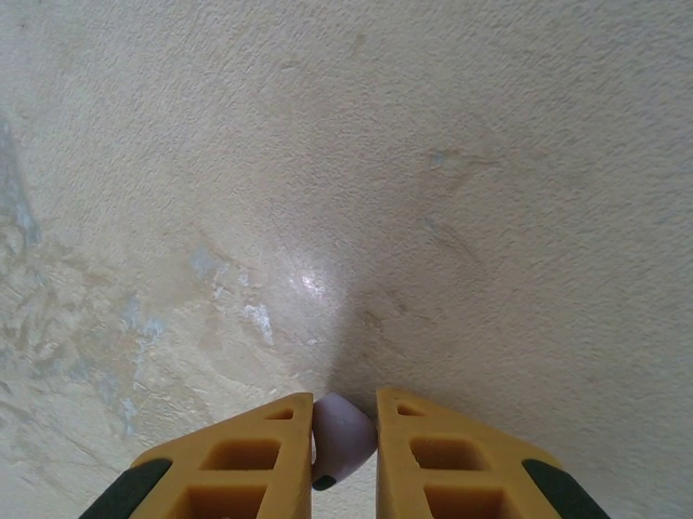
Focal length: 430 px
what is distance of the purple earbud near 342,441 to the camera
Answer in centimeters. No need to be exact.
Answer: 9 cm
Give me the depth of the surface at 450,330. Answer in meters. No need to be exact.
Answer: 0.08 m
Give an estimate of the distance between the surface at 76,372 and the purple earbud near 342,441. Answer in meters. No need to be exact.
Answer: 0.10 m
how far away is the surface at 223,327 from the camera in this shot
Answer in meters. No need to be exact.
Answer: 0.11 m
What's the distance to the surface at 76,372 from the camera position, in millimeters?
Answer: 135 mm
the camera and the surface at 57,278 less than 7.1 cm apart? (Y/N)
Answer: N
